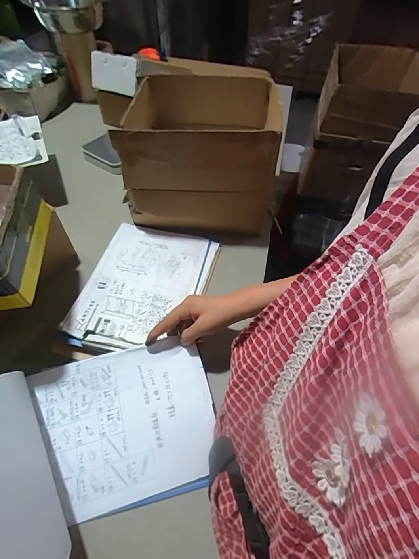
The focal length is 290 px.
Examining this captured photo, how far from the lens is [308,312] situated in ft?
0.748

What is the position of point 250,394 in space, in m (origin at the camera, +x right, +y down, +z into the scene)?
(0.040, 0.112, 0.287)

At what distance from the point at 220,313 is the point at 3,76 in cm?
110.8

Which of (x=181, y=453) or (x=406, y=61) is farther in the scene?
(x=406, y=61)

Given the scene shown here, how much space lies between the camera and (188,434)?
428 mm

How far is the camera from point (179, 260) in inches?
24.80

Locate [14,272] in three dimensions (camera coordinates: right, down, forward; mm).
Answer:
(-260, -9, 391)

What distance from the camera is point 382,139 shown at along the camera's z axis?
93.0 cm

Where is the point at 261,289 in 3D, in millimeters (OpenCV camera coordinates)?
(84, 16, 470)

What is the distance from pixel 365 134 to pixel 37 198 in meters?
0.955

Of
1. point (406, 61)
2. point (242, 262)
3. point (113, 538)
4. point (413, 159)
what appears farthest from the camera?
point (406, 61)

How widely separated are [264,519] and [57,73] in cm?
131.1

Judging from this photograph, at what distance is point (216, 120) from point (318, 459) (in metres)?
0.763

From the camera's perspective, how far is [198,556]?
0.370 meters

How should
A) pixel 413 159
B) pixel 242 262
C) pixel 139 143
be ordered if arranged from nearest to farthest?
1. pixel 413 159
2. pixel 139 143
3. pixel 242 262

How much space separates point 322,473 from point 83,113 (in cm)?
123.4

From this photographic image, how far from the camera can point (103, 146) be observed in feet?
2.862

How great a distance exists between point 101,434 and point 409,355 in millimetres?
423

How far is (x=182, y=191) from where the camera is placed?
60.2cm

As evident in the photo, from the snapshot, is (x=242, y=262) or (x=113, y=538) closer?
(x=113, y=538)

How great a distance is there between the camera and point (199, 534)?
38.2cm

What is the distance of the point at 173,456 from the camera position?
415mm

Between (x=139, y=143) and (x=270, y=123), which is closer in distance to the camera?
(x=139, y=143)
